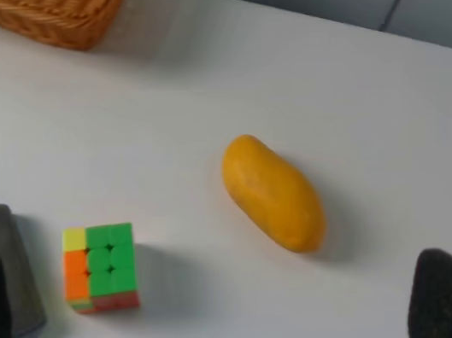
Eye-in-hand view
<question>If I put my fingers on the left side of the block near (5, 253), from the camera's view, are they between the block near (5, 253) and the cube near (99, 265)?</question>
<answer>no</answer>
<question>Which direction, right or left from the camera's perspective, does the cube near (99, 265) travel if someone pushes it directly away from the block near (5, 253)?</question>
<answer>right</answer>
<question>Sorting the image centre and the basket near (48, 18) by x descending, which comes first, the centre or the object?</question>
<answer>the centre</answer>
